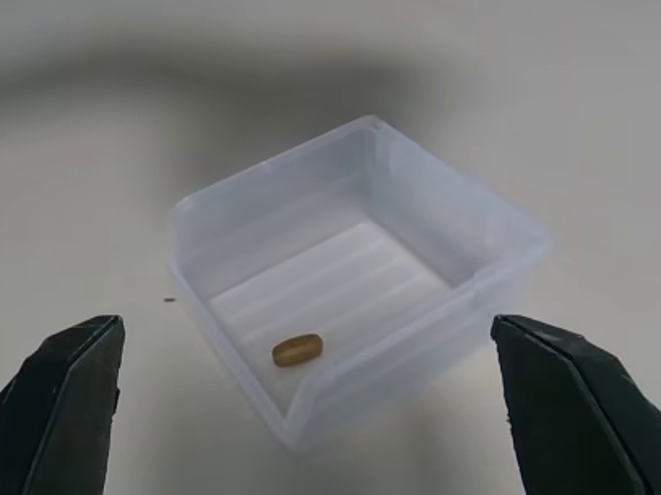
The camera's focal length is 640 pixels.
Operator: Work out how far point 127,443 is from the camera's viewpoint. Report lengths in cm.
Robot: Approximately 20.5 centimetres
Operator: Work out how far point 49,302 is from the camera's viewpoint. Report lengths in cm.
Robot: Approximately 24.7 centimetres
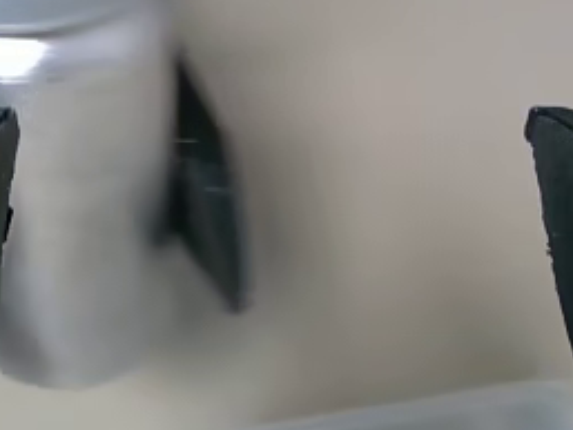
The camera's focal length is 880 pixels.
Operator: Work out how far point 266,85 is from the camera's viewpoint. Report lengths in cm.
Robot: Approximately 37.5 centimetres
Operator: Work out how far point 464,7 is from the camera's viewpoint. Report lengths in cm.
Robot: Approximately 41.1 centimetres
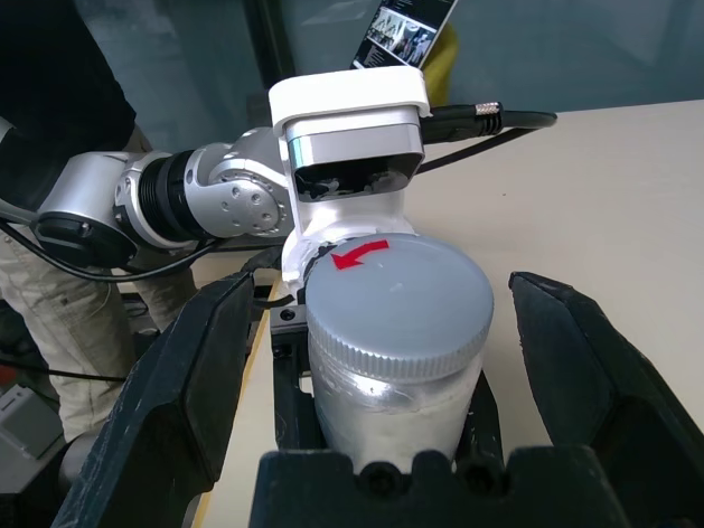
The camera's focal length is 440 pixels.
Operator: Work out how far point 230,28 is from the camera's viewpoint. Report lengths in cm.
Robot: Approximately 92.0 centimetres
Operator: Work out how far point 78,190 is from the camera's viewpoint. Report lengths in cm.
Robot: Approximately 25.6 centimetres
